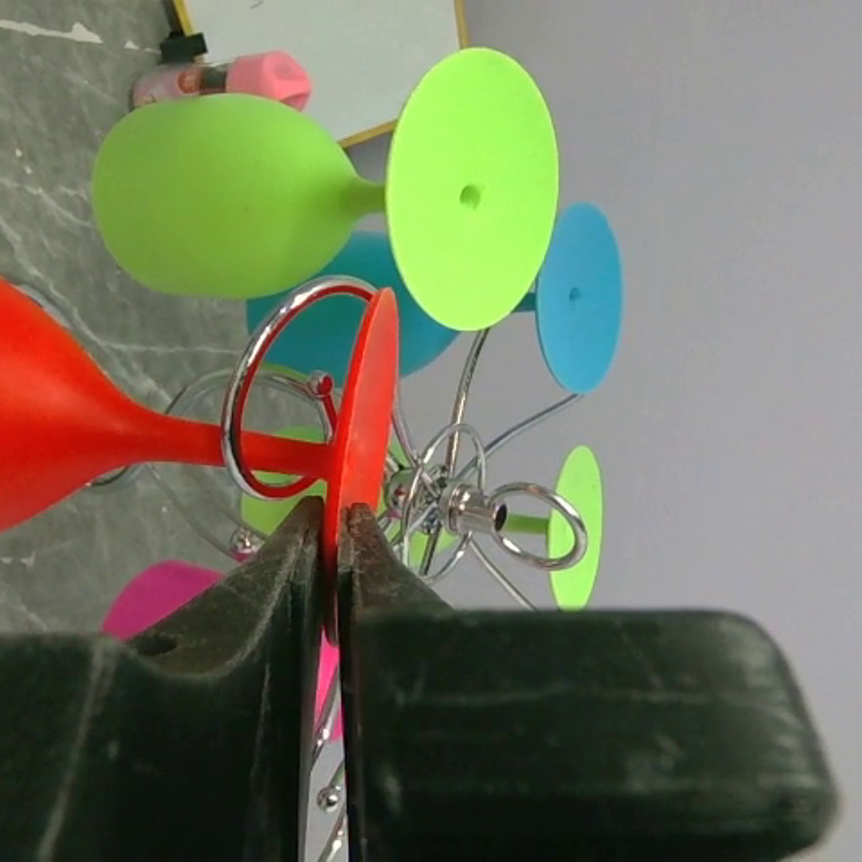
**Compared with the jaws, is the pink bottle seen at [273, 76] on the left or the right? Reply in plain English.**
The pink bottle seen at [273, 76] is positioned to the gripper's left.

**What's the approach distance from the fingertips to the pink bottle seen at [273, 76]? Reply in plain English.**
Moving straight along its axis, the tool tip reaches the level of the pink bottle seen at [273, 76] after 335 millimeters.

